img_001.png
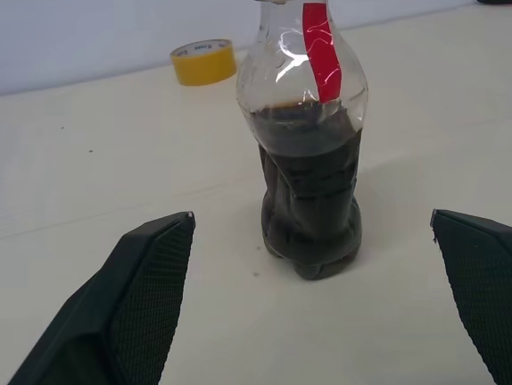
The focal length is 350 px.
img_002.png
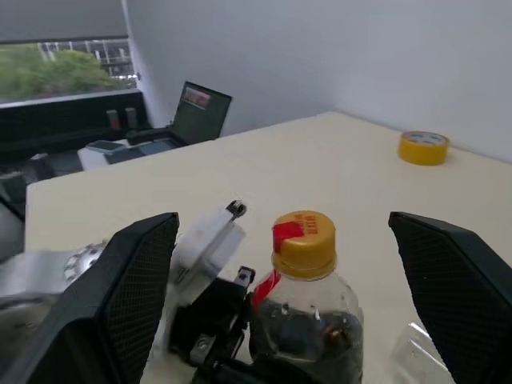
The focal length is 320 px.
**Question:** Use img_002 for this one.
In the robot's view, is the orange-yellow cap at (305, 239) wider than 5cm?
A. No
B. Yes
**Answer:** A

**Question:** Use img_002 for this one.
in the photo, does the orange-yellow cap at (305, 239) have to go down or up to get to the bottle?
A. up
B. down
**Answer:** B

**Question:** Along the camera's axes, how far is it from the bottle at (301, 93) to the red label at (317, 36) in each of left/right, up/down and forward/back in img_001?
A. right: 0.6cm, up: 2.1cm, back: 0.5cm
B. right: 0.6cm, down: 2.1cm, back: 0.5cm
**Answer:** A

